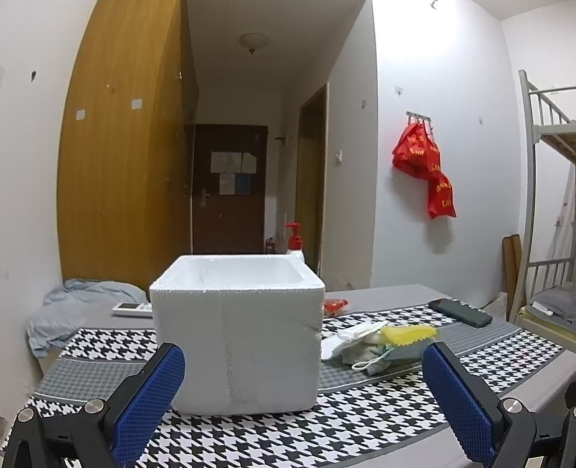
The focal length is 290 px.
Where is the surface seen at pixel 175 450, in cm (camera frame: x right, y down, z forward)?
(-12.2, 22.0, 21.8)

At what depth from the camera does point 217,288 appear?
0.266m

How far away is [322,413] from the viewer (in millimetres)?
295

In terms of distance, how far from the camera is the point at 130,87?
1283mm

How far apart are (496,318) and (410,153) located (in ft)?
3.821

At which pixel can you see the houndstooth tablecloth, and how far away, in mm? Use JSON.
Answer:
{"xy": [291, 440], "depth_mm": 250}

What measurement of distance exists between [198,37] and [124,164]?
5.780 ft

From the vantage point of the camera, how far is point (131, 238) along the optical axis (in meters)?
1.401

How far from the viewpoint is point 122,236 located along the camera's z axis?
138.5cm

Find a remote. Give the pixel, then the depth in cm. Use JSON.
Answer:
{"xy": [133, 308], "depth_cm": 56.3}

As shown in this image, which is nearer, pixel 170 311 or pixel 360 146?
pixel 170 311

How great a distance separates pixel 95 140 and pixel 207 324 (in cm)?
154.0

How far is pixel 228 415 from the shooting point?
287mm

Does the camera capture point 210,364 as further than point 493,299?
No

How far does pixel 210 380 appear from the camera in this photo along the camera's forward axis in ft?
0.906

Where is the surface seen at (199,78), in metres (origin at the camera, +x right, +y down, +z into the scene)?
(-1.171, -2.068, 3.273)

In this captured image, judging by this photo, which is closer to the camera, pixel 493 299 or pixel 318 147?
pixel 493 299

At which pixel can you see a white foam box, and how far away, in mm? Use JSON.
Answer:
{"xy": [238, 337], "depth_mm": 274}

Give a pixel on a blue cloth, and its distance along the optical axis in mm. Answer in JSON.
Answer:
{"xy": [77, 305], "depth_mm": 1086}

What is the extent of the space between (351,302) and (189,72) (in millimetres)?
2789

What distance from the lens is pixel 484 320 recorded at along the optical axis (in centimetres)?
51.4
